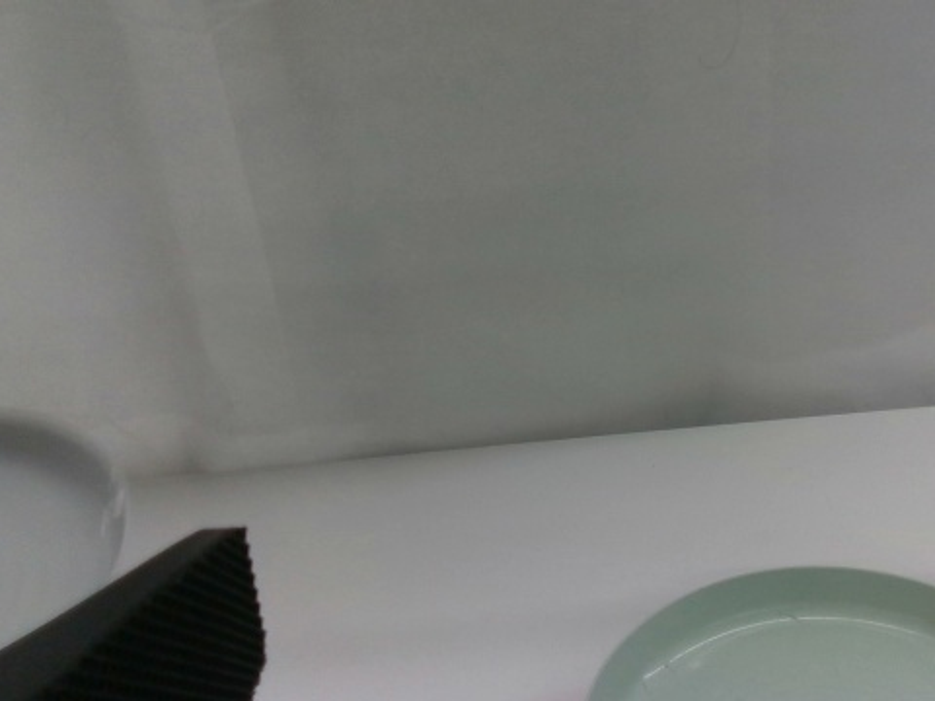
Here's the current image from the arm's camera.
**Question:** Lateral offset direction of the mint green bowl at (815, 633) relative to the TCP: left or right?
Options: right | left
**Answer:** right

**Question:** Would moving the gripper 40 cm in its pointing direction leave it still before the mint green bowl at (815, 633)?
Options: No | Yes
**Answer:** No

